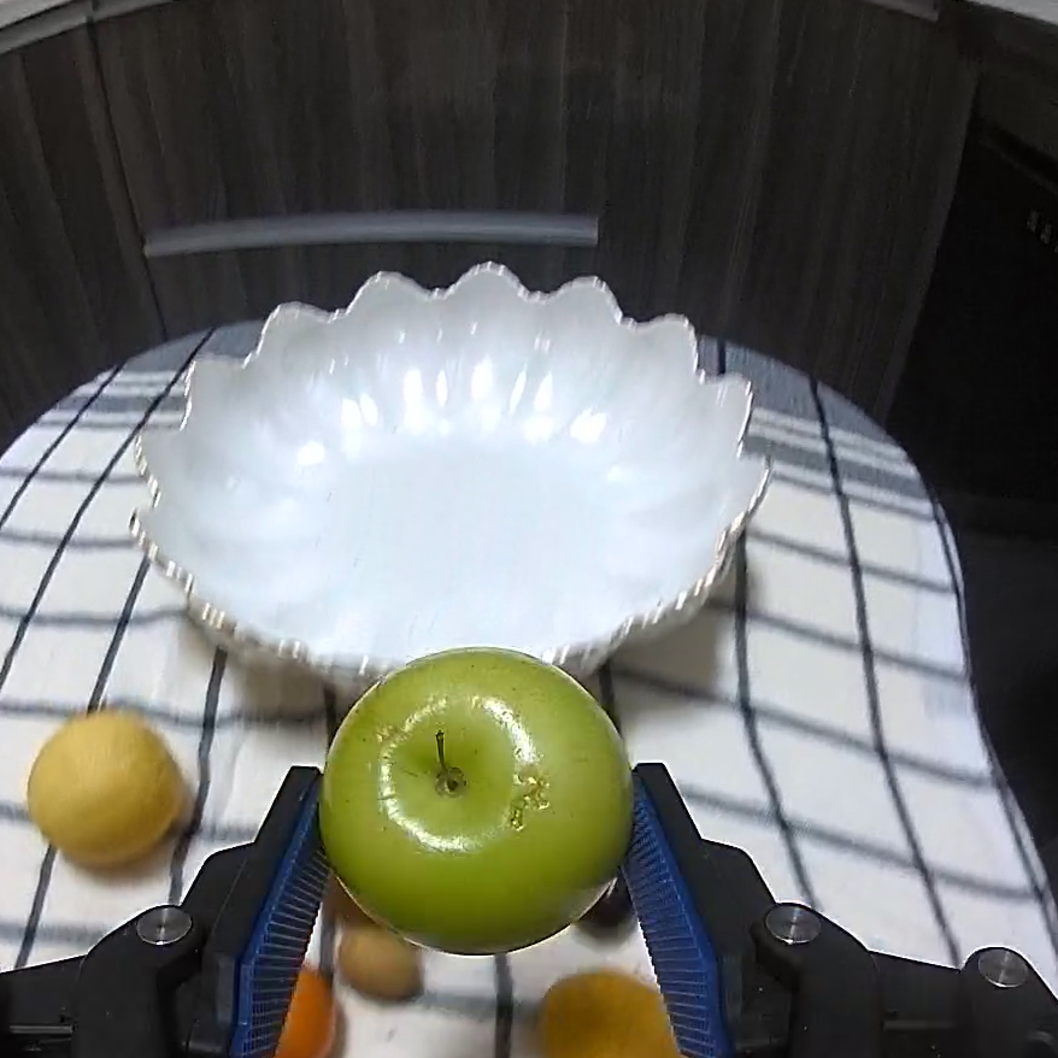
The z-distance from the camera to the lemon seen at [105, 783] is 0.227 m.
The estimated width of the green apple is 0.044 m.
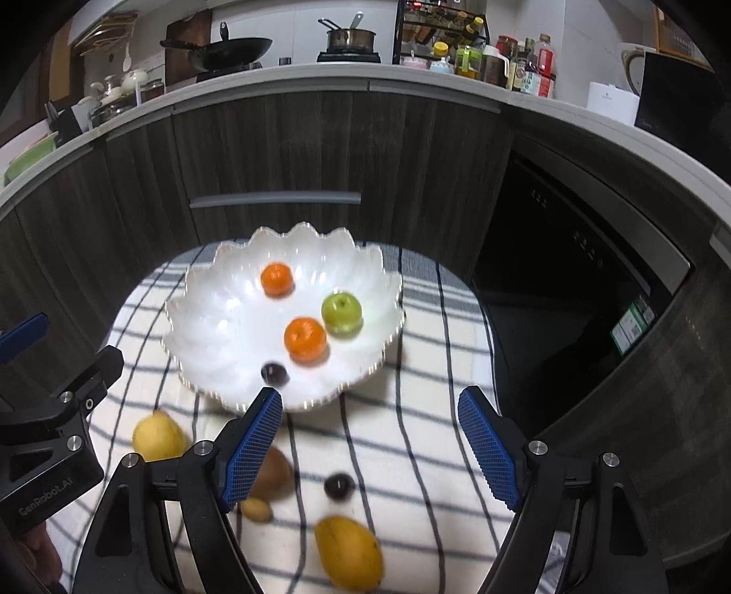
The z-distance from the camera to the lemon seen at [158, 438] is 0.187 m.
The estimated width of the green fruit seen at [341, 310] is 0.047 m.
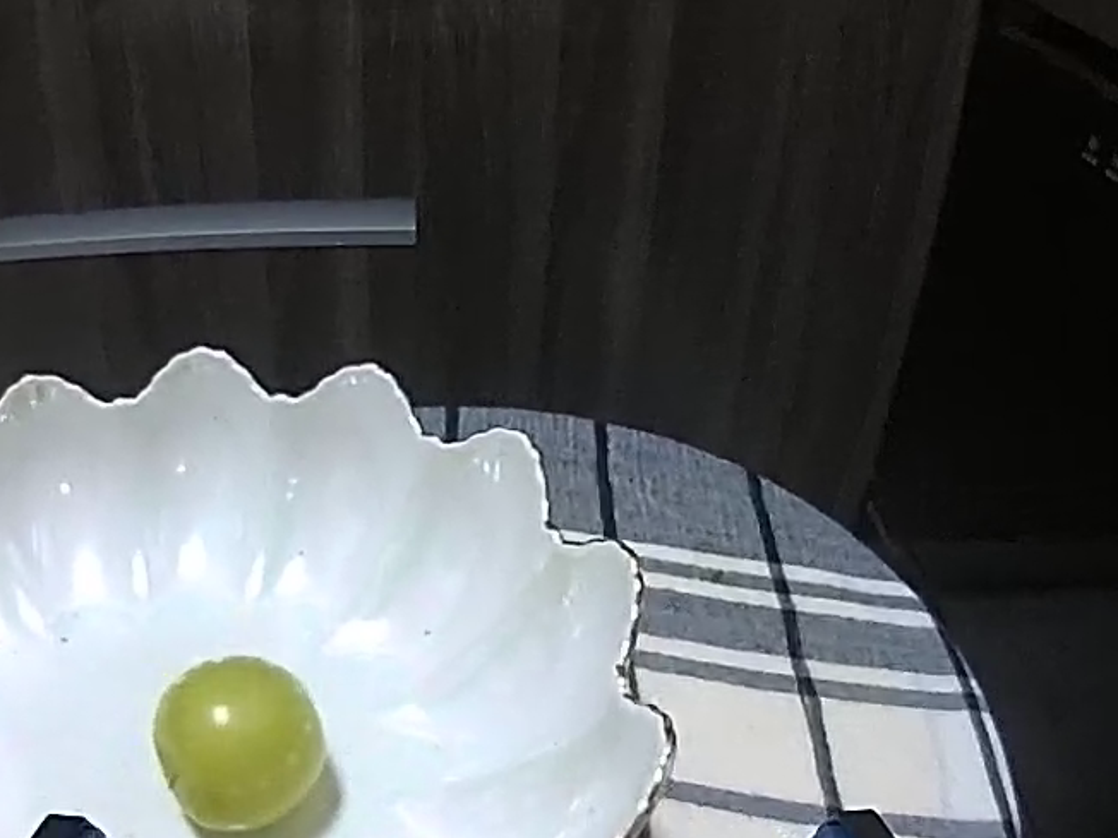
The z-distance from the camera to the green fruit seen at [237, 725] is 0.268 m.
